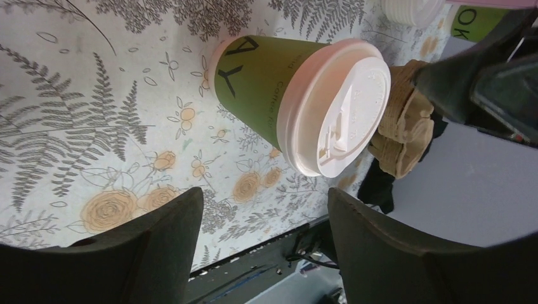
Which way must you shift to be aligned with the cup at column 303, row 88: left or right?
Pretty sure it's right.
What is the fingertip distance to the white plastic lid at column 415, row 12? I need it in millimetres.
roughly 321 mm
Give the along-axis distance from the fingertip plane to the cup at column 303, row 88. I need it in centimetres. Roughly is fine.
3 cm more.
